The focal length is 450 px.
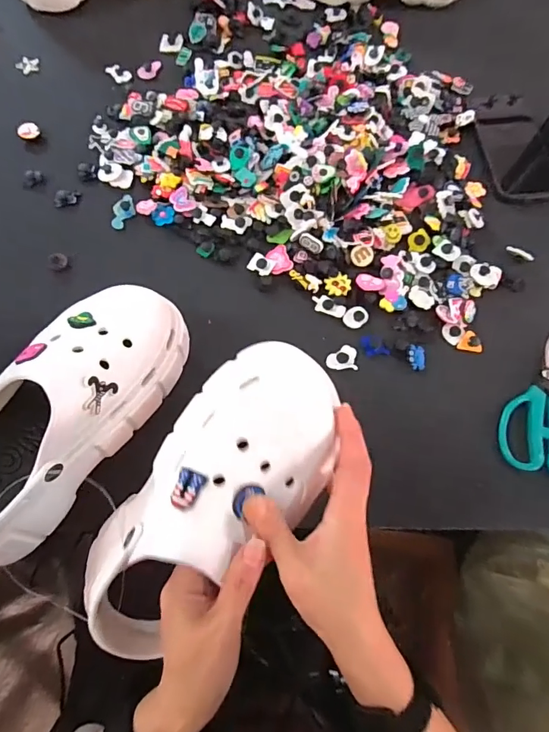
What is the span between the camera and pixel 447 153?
0.547 meters

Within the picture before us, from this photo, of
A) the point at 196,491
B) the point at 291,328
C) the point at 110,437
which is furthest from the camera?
the point at 291,328

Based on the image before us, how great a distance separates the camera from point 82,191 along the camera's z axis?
51.1 cm

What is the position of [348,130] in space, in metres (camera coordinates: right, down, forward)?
(0.081, -0.270, 0.544)

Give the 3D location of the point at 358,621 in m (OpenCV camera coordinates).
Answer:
(0.049, 0.157, 0.274)

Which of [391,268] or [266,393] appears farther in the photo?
[391,268]

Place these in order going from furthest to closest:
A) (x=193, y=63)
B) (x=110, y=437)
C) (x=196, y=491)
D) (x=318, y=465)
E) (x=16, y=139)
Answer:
1. (x=193, y=63)
2. (x=16, y=139)
3. (x=110, y=437)
4. (x=318, y=465)
5. (x=196, y=491)

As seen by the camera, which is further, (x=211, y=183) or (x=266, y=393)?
(x=211, y=183)

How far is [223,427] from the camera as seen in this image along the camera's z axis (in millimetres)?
300

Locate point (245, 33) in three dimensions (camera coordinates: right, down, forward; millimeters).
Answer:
(-44, -448, 633)

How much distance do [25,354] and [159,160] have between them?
0.985 feet

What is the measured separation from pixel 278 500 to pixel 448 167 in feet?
1.449

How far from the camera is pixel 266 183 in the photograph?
0.524 m

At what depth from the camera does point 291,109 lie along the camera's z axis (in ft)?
1.851

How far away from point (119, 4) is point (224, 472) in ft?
2.300

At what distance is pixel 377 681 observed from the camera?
0.275 metres

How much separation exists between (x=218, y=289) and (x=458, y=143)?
0.366 metres

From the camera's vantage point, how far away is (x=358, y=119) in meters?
0.555

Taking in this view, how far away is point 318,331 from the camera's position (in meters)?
0.474

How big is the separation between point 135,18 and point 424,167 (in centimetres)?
44.8

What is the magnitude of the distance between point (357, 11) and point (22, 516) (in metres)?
0.762

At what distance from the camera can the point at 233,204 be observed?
0.517m

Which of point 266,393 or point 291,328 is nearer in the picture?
point 266,393
